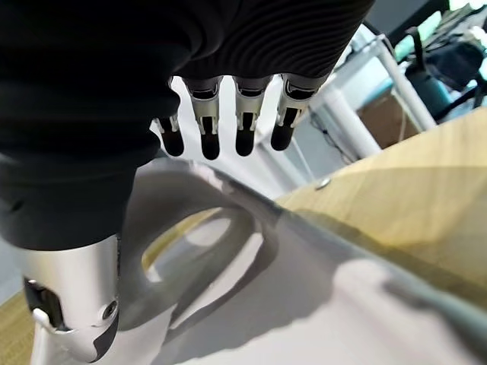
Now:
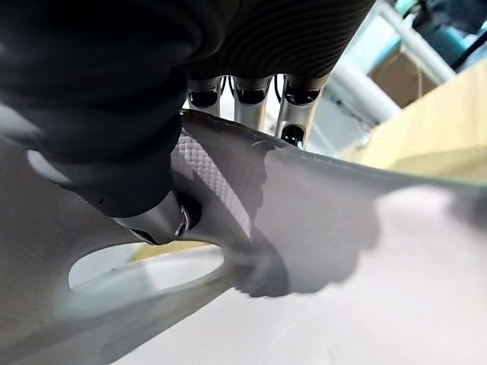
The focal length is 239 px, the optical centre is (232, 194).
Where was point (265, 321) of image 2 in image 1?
out of view
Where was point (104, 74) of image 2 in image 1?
on the gripper
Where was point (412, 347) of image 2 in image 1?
out of view
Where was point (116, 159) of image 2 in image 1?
on the gripper
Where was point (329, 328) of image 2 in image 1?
out of view
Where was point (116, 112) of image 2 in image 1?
on the gripper
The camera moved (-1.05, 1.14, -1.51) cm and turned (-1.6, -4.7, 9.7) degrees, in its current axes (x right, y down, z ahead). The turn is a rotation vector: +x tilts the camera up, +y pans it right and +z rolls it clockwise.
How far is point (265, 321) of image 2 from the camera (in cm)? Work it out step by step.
Match in image 1: out of view, so can't triangulate
Estimated depth ≈ 9.3 cm
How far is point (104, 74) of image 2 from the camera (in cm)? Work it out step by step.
Match in image 1: it moves with the camera, so can't triangulate
Estimated depth ≈ 4.7 cm
